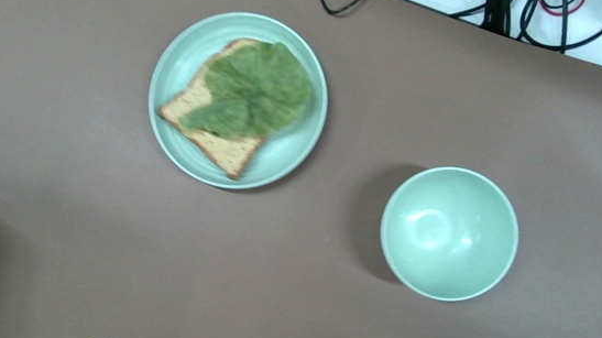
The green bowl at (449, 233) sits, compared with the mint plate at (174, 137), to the right in the photo.
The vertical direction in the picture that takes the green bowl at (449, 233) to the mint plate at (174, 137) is up.
